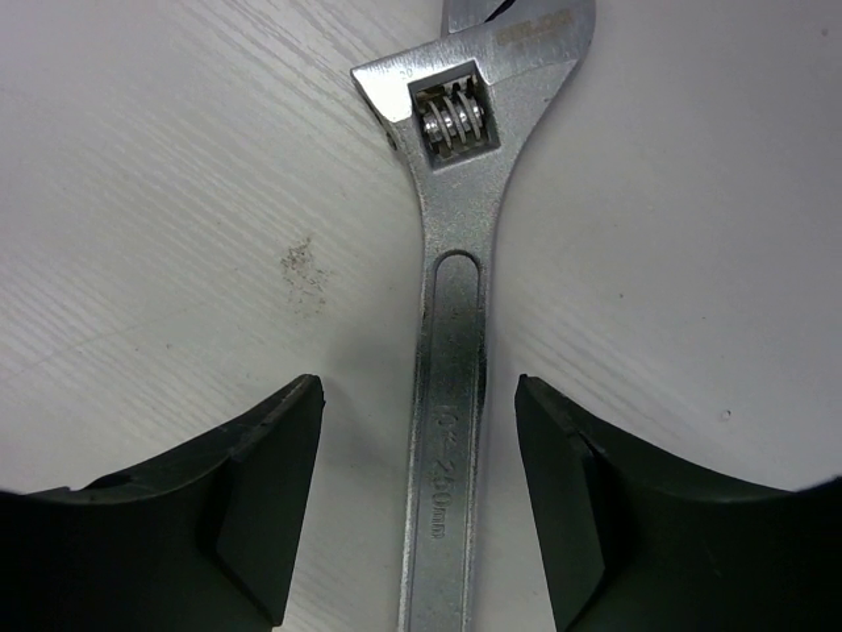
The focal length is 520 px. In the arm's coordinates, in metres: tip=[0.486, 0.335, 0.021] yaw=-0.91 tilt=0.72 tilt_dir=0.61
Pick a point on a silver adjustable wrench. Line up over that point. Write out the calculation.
Silver adjustable wrench: at (446, 395)
Where the gripper would land: (416, 381)
Offset right in the image ≈ 0.010 m
Offset up in the image ≈ -0.004 m
Image right, in the arm's axes = (cos(yaw), sin(yaw)) = (cos(-0.91), sin(-0.91)) = (0.614, -0.790)
Image up, in the arm's axes = (-sin(yaw), cos(yaw)) = (0.790, 0.614)
Move = offset right · image right + offset up · image up = 0.010 · (0.614, -0.790) + (-0.004) · (0.790, 0.614) = (0.003, -0.010) m
Goal = tip + move = (0.486, 0.335) + (0.003, -0.010) = (0.489, 0.325) m
Length of the move = √(0.003² + (-0.010)²) = 0.010 m
Lined up before the move (within 0.02 m)? 0.010 < 0.02, so yes
